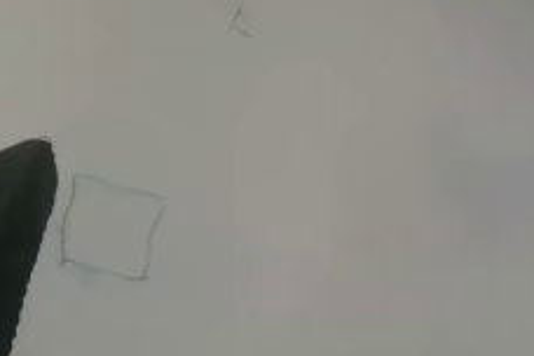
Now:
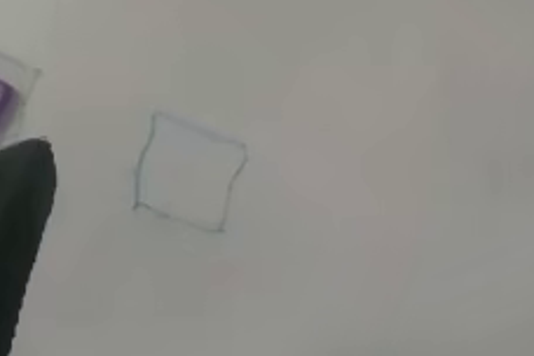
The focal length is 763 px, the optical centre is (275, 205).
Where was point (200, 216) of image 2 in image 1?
[123, 267]
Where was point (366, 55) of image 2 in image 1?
[265, 108]
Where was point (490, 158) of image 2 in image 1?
[389, 191]
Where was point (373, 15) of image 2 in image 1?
[268, 72]
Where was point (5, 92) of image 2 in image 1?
out of view
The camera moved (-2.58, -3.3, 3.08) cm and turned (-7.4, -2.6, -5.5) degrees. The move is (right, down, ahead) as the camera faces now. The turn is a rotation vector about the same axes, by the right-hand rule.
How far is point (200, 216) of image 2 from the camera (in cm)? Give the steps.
In image 1: (123, 267)
Lens distortion: small
Corrected for the turn = (123, 267) rotated by (7.4, 2.6, 5.5) degrees = (158, 155)
Parallax in y = 155 - 216 = -61 px
Pixels from centre = 155 - 205 = -50 px
Depth = (focal length × move down - pixels from centre × move ahead) / parallax = (763 × (-3.3) - (-50) × 3.08) / (-61) = (-2517.9 - (-154)) / (-61) = -2363.9 / (-61) = 38.8 cm
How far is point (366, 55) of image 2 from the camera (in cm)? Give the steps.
In image 1: (265, 108)
Lens distortion: small
Corrected for the turn = (265, 108) rotated by (7.4, 2.6, 5.5) degrees = (314, 7)
Parallax in x = 314 - 366 = -52 px
Pixels from centre = 314 - 275 = 39 px
Depth = (focal length × move right - pixels from centre × move ahead) / parallax = (763 × (-2.58) - 39 × 3.08) / (-52) = (-1968.54 - 120.12) / (-52) = -2088.66 / (-52) = 40.2 cm
